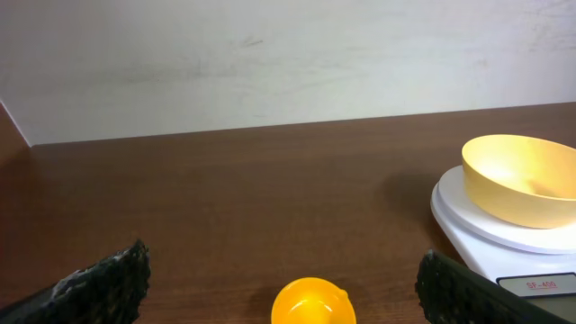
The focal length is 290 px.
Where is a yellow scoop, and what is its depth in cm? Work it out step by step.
Location: (314, 302)
Edges: (274, 300), (349, 300)
Size in the image = 349 - 274 = 75 px
Real size ≈ 5.9 cm
Distance = focal length × real size / size in the image = 290 × 5.9 / 75 = 22.8 cm
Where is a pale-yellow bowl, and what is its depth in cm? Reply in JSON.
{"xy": [522, 178], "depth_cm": 32.7}
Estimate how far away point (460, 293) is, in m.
0.076
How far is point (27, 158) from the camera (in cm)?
57.4
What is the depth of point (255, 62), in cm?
56.0
